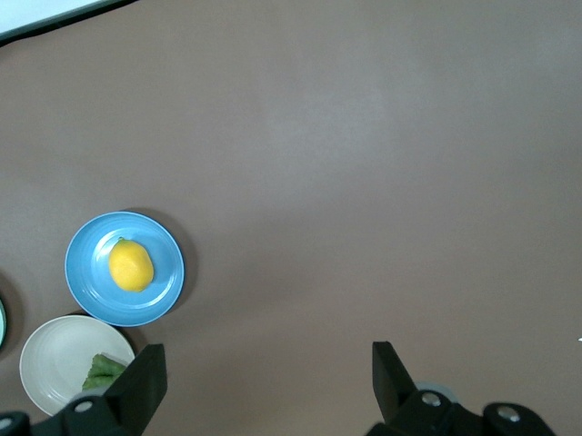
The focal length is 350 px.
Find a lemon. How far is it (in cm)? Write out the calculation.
Position in the image: (130, 265)
Edge pixels: (113, 249), (148, 284)
Size in the image = √((148 - 113)² + (284 - 249)²) = 49 px
Physical size ≈ 7.8 cm
Depth = focal length × physical size / size in the image = 350 × 7.8 / 49 = 55.7 cm
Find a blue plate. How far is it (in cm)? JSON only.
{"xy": [165, 273], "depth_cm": 60.6}
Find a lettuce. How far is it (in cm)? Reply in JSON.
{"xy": [105, 371], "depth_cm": 61.6}
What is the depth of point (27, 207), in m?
0.598
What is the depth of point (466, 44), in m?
0.576
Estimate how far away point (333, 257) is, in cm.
61.6
